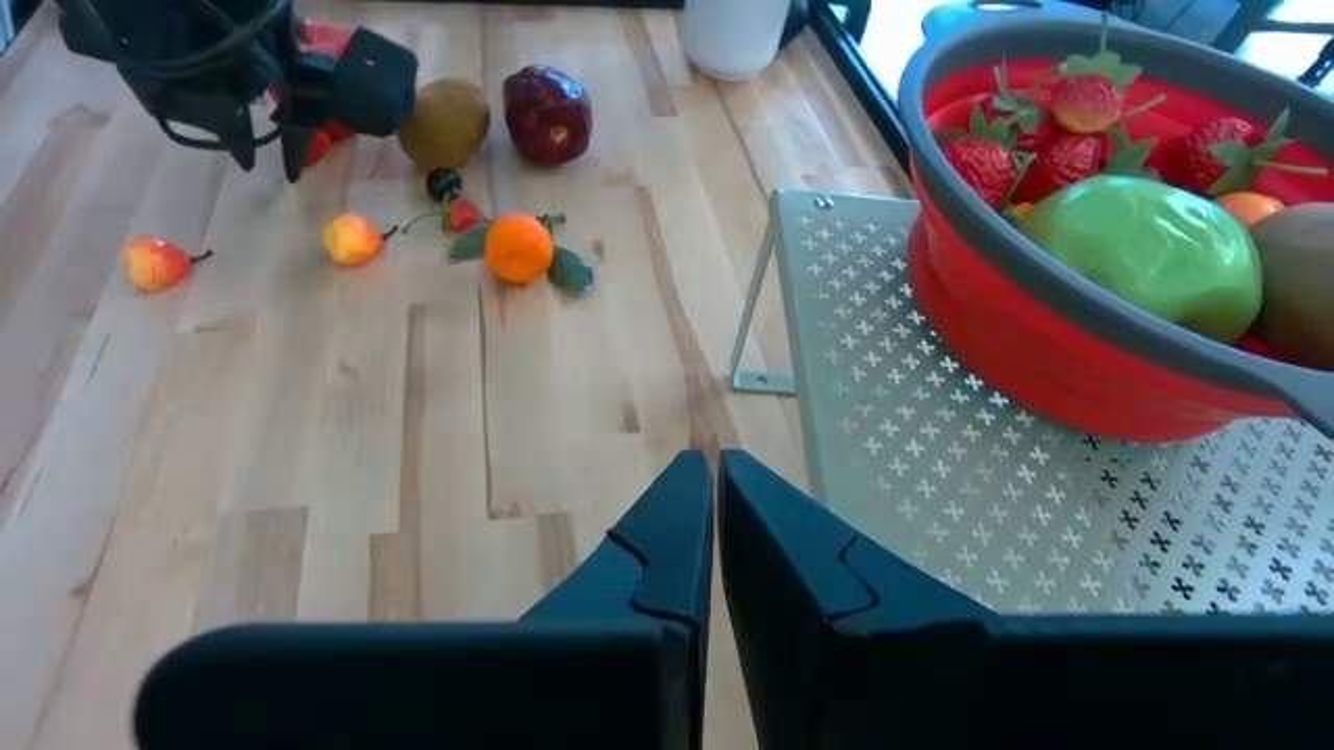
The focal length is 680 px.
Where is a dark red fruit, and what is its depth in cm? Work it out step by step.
Location: (549, 111)
Opposite edges: (547, 67), (547, 163)
Apparent span = 163 - 67 = 96 px
Actual span ~ 6.8 cm
Depth = focal length * actual span / apparent span = 680 * 6.8 / 96 = 48.2 cm
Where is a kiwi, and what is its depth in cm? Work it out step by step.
Location: (442, 134)
Opposite edges: (424, 172), (467, 81)
Apparent span = sqrt((467 - 424)**2 + (172 - 81)**2) = 101 px
Actual span ~ 7.2 cm
Depth = focal length * actual span / apparent span = 680 * 7.2 / 101 = 48.5 cm
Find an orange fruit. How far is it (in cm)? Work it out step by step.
Location: (522, 246)
Opposite edges: (484, 250), (553, 250)
Apparent span = 553 - 484 = 69 px
Actual span ~ 4.3 cm
Depth = focal length * actual span / apparent span = 680 * 4.3 / 69 = 42.4 cm
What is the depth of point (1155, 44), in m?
0.283
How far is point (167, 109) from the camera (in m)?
0.358
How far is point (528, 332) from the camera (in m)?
0.424
